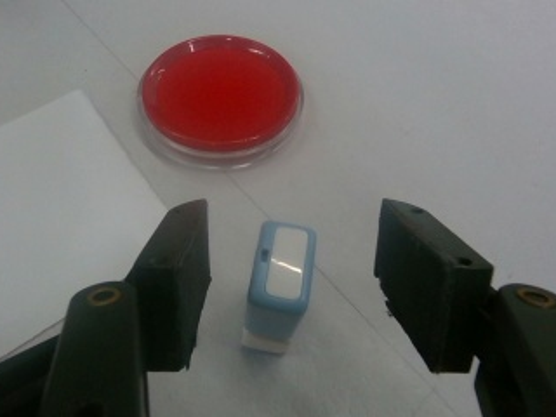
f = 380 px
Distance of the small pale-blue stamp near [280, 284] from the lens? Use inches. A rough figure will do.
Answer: 3 inches
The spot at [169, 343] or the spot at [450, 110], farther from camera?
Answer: the spot at [450, 110]
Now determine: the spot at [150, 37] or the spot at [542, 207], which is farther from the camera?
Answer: the spot at [150, 37]
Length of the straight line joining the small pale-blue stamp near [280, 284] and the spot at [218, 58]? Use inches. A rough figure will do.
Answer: 6 inches
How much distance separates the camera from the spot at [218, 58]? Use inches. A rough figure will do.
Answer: 8 inches
